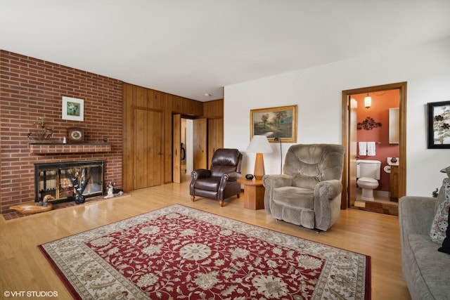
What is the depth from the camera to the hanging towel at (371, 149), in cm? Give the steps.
Edges: (371, 141), (371, 156)
Actual span across the line of sight ≈ 31.6 cm
Span in pixels = 156 - 141 = 15 px
Focal length ≈ 210 px
Depth = focal length × actual span / span in pixels = 210 × 31.6 / 15 = 442.4 cm
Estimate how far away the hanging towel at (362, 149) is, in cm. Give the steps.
Edges: (362, 141), (362, 155)
Actual span across the line of sight ≈ 31.3 cm
Span in pixels = 155 - 141 = 14 px
Depth = focal length × actual span / span in pixels = 210 × 31.3 / 14 = 469.5 cm
